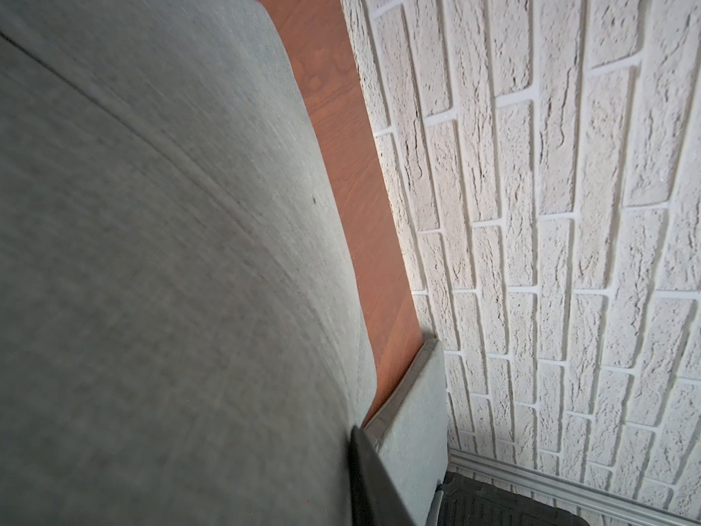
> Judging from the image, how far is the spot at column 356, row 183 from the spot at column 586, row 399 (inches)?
22.7 in.
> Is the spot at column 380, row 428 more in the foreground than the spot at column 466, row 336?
Yes.
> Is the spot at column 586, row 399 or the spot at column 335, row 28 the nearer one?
The spot at column 335, row 28.
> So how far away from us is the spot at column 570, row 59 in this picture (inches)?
14.4 in.
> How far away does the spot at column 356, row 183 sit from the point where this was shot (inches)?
16.6 in.
